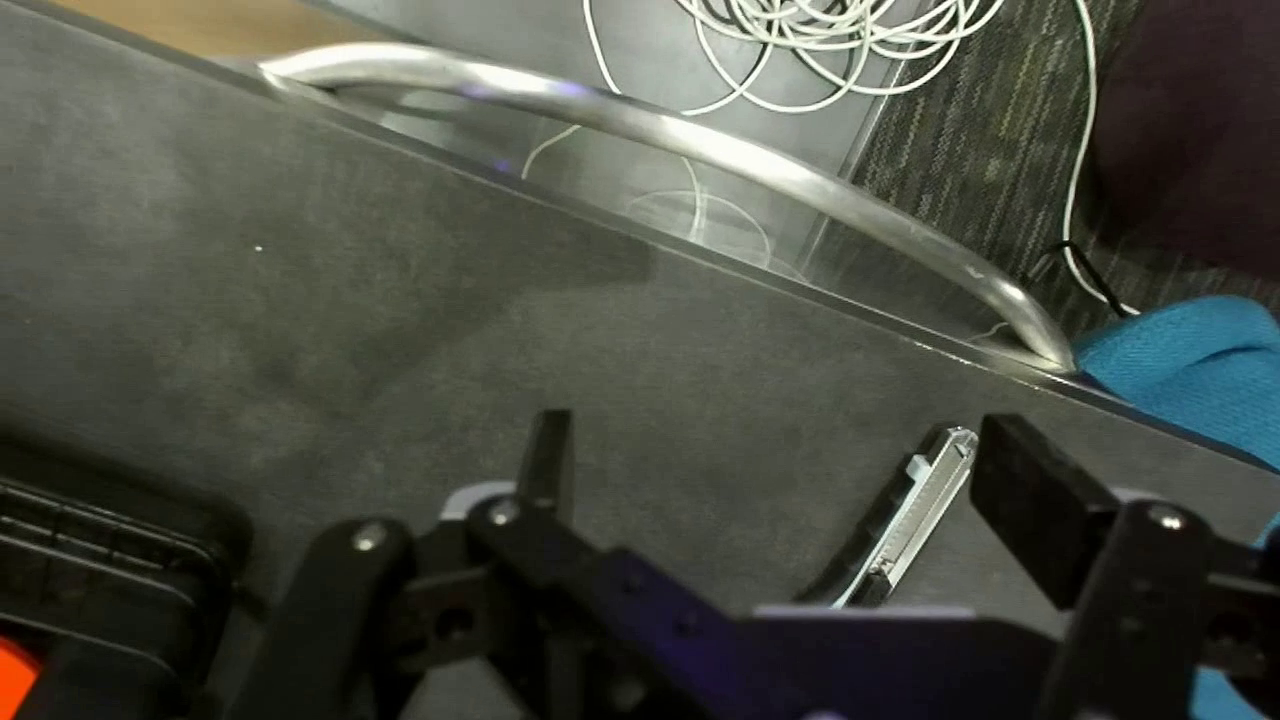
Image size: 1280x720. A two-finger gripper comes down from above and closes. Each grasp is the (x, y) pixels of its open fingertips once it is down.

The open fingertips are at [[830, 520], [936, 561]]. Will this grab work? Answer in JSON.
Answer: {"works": true}

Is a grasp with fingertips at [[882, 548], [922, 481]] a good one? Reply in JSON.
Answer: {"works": false, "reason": "too_narrow"}

